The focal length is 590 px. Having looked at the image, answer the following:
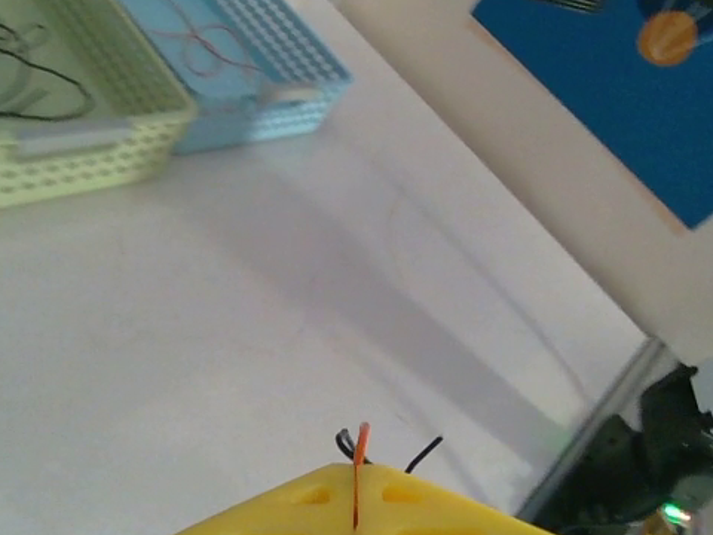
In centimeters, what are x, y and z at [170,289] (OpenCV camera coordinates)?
(-14.4, 1.7, 44.8)

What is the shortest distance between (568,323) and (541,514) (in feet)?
0.881

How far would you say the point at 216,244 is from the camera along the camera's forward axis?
498mm

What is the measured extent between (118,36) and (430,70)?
50.8 centimetres

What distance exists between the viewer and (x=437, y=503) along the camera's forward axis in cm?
7.7

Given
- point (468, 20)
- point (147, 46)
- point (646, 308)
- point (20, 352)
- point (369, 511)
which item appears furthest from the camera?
point (468, 20)

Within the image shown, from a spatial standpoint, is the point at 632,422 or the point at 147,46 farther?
the point at 632,422

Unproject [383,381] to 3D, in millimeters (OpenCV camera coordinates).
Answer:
(23, 96, 494)

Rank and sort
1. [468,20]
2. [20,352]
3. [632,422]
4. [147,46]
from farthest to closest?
1. [468,20]
2. [632,422]
3. [147,46]
4. [20,352]

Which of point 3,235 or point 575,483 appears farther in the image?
point 575,483

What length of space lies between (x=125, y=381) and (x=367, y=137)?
1.473 feet

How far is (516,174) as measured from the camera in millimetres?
845

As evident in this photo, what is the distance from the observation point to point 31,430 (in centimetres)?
33.8

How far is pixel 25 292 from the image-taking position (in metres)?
0.389

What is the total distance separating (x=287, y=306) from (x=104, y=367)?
158 millimetres

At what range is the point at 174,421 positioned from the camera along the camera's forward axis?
1.259 feet

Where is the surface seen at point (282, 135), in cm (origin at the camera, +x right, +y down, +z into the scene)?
(-7.9, -14.1, 63.0)

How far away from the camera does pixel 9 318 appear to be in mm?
372

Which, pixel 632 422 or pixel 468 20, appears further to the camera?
pixel 468 20

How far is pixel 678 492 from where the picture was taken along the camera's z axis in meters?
0.443

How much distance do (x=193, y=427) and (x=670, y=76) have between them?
0.655 m

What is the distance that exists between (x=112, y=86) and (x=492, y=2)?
529 mm

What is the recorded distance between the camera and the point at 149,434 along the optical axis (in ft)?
1.214
